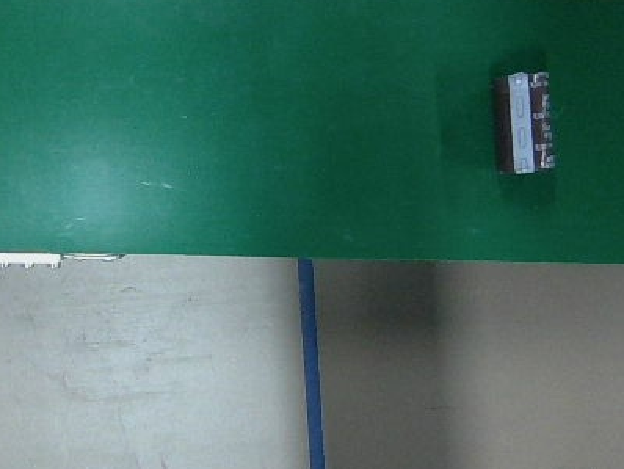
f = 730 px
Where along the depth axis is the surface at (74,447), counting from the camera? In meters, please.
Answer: 0.493
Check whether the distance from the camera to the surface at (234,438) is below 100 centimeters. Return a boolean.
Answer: True
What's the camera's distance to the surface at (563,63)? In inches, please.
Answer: 16.6
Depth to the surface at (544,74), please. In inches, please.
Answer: 15.7
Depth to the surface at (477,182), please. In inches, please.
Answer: 16.6
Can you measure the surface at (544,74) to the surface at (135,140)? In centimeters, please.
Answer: 22.7
